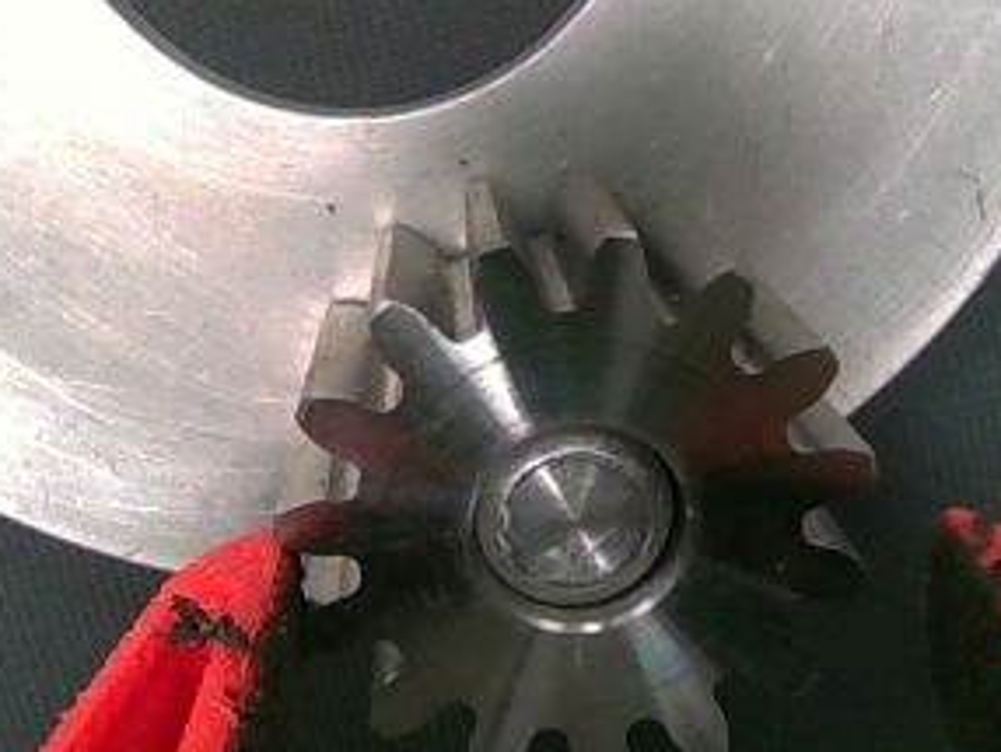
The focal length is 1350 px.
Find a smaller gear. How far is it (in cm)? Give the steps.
Pixel: (579, 480)
Endpoints: (315, 348), (802, 658)
Size in the image = sqrt((802 - 315)^2 + (658 - 348)^2) = 577 px
True size ≈ 4.1 cm
Distance = focal length * true size / size in the image = 1350 * 4.1 / 577 = 9.6 cm
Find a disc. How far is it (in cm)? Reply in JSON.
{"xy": [50, 257], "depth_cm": 11.7}
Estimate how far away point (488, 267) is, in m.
0.094
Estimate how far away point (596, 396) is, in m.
0.089
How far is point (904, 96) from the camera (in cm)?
12.0
